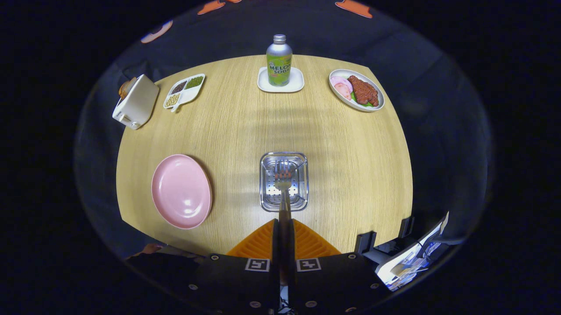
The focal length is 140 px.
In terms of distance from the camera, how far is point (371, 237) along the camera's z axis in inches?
10.37

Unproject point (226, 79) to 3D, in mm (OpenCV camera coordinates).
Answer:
(-191, -321, 375)

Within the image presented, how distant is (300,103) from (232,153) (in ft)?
0.76

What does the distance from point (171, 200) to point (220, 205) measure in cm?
15.5

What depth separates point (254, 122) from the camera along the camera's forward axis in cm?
33.8

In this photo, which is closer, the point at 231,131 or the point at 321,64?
the point at 231,131

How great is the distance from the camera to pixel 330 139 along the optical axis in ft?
1.09

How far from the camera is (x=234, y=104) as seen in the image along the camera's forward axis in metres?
0.35

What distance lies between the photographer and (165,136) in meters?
0.33

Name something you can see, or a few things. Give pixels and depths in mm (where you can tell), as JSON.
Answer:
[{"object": "wire cutlery holder", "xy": [297, 195]}, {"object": "small white square tray", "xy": [294, 82], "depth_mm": 363}, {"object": "wooden table", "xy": [350, 166], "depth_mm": 318}, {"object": "white oval plate", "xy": [357, 89], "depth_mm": 342}, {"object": "pink plate", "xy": [181, 191], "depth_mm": 294}, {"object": "white toaster", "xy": [136, 107]}]

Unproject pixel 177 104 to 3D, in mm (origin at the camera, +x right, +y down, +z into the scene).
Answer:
(-342, -219, 331)

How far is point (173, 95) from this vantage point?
0.34 meters

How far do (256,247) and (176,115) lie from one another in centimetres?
48.5

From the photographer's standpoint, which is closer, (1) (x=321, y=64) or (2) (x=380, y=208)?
(2) (x=380, y=208)

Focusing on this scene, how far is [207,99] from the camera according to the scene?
0.36 m

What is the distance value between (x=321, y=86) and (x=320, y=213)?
0.40m

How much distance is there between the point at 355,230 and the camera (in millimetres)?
283

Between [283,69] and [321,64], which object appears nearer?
[283,69]
